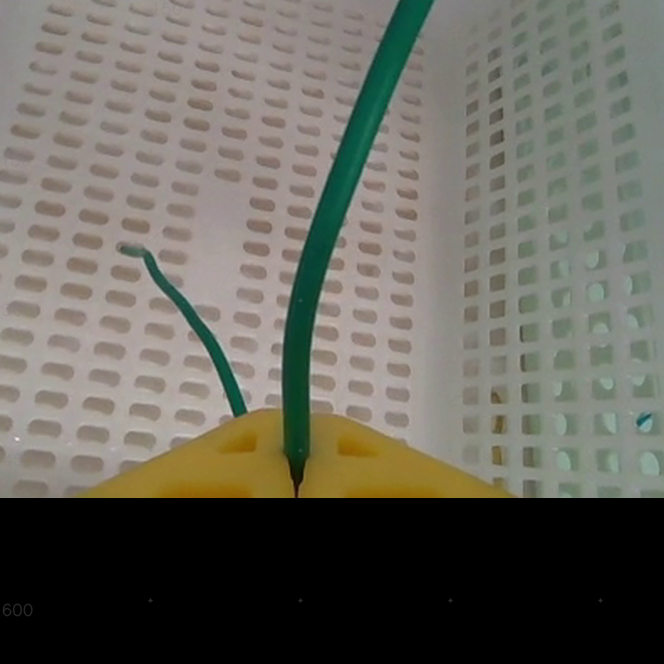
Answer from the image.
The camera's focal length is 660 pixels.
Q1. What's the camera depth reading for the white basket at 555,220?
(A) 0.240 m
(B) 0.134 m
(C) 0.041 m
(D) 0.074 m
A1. A

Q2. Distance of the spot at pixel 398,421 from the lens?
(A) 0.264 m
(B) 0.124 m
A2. A

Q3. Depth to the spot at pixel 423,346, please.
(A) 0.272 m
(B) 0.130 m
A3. A

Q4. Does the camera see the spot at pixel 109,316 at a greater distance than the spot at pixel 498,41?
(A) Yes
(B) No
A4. B

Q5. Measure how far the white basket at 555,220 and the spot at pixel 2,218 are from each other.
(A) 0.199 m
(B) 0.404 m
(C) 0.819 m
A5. A

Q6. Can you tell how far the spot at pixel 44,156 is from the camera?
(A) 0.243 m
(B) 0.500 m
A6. A

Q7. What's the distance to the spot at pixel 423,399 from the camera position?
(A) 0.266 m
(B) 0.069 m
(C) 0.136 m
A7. A

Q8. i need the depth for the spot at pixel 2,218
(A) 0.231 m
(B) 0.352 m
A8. A

